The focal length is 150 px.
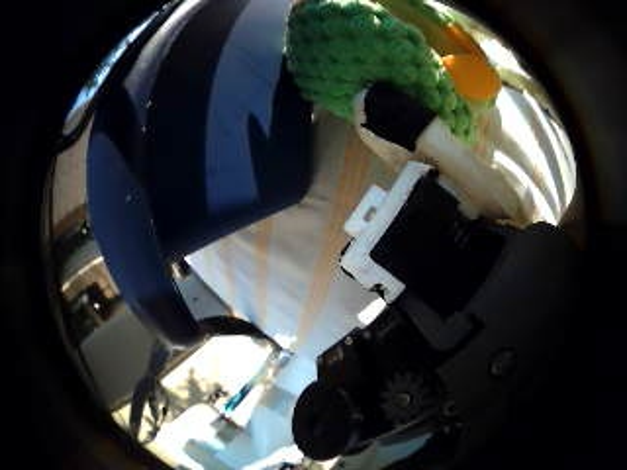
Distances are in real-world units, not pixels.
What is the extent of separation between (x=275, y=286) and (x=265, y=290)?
2.2 cm

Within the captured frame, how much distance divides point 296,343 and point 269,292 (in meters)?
0.098

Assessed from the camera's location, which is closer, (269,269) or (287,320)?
(269,269)

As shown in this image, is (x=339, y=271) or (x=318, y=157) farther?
(x=339, y=271)

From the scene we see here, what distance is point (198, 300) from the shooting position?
275.6 centimetres

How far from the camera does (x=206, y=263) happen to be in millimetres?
235

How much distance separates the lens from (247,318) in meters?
0.230

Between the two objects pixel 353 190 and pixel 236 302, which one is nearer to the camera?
pixel 353 190

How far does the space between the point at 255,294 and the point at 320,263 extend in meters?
0.121

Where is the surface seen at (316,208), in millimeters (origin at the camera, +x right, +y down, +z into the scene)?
(3, -15, 101)

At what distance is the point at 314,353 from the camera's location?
173mm

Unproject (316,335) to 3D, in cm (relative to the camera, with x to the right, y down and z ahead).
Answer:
(0.6, 12.4, 15.2)

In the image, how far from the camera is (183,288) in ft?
9.408

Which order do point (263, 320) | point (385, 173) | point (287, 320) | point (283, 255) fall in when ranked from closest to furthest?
point (385, 173) < point (283, 255) < point (287, 320) < point (263, 320)

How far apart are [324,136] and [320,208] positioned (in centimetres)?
4.7

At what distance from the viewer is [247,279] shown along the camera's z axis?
176 millimetres

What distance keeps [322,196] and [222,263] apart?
187 millimetres

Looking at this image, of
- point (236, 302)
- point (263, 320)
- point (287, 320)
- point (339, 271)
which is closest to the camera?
point (339, 271)

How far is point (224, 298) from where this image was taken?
25.2 cm

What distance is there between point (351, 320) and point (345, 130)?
14.8 centimetres

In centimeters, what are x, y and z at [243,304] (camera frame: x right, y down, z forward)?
(-11.0, 12.0, 21.3)

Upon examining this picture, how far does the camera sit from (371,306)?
10.5cm

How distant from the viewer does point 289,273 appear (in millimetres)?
135
